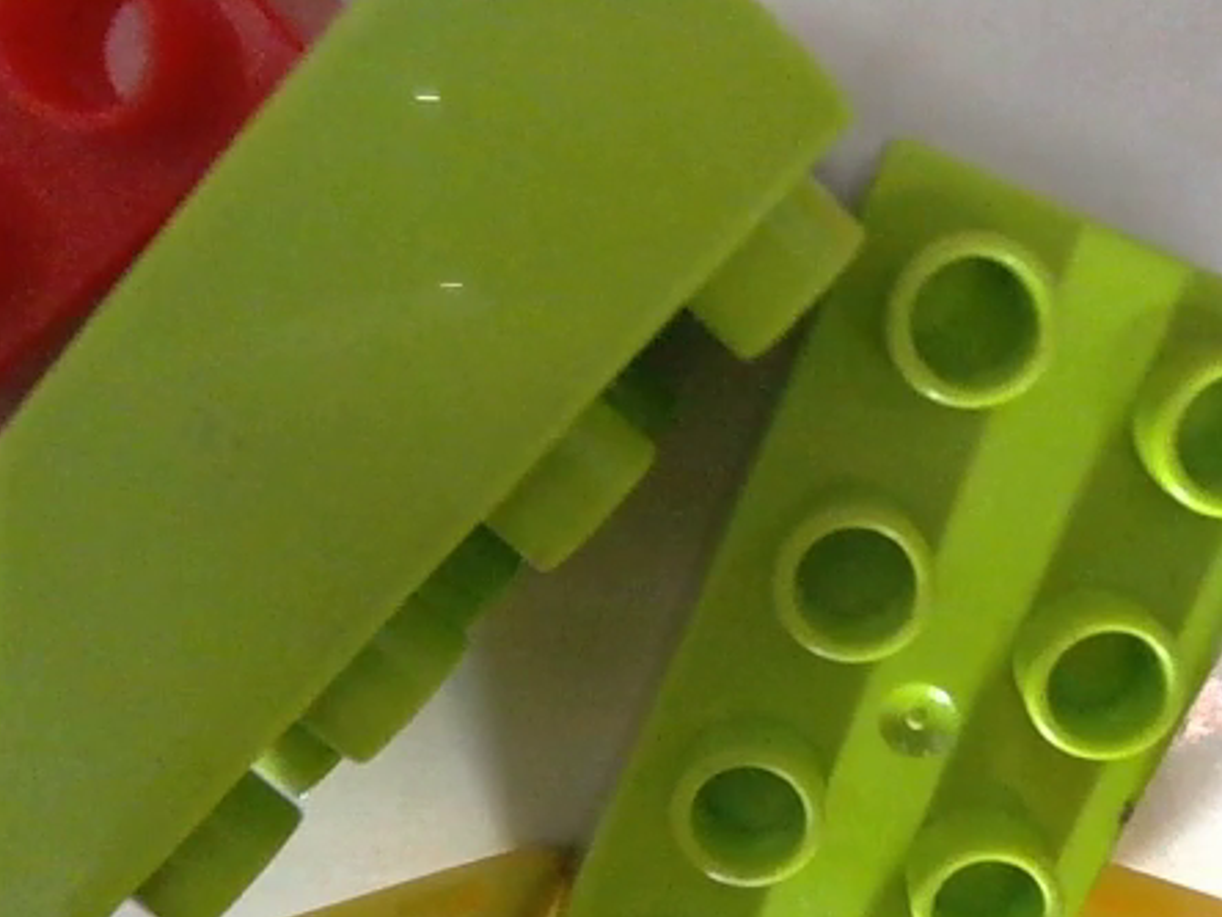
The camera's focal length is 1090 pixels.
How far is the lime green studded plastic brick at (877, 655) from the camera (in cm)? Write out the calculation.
Physical span ≈ 3.2 cm
Edges: (709, 581), (1145, 774)
Apparent span = √((1145 - 709)² + (774 - 581)²) = 477 px
Distance = focal length × physical span / apparent span = 1090 × 3.2 / 477 = 7.3 cm
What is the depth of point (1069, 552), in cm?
6.9
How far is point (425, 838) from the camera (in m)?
0.091
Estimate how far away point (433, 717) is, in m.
0.088
